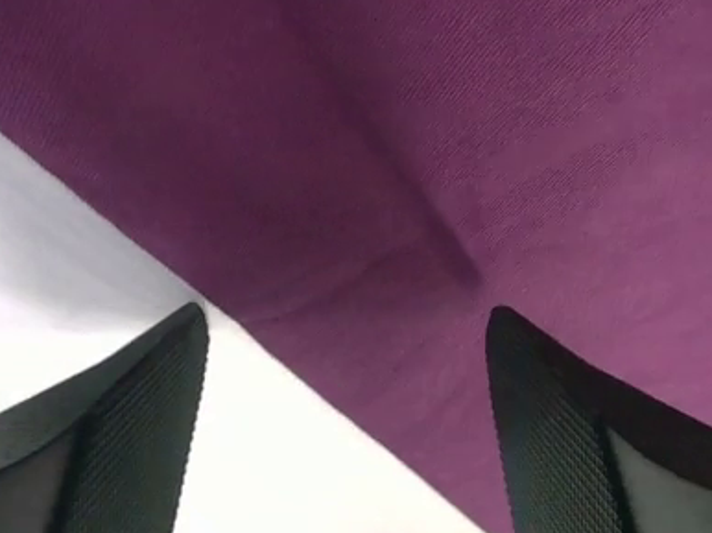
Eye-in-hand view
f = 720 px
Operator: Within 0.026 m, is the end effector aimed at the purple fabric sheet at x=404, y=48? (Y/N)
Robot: N.
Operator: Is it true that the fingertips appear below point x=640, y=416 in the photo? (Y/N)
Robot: N.
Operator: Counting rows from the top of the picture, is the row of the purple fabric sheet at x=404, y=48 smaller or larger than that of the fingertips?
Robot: The row number is smaller for the purple fabric sheet at x=404, y=48.
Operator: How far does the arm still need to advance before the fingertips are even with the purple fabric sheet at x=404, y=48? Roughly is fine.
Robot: Along where the gripper points, the separation between its tips and the purple fabric sheet at x=404, y=48 is 0.01 m.
